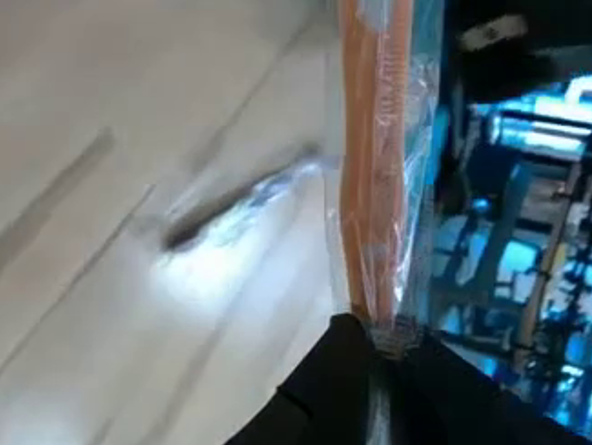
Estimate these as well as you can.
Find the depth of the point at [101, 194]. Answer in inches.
roughly 10.8 inches
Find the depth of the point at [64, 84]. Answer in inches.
roughly 9.6 inches
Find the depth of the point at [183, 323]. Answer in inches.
roughly 13.8 inches
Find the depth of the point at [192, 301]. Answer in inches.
roughly 13.9 inches
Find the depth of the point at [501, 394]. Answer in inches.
roughly 2.8 inches
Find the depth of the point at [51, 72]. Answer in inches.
roughly 9.3 inches
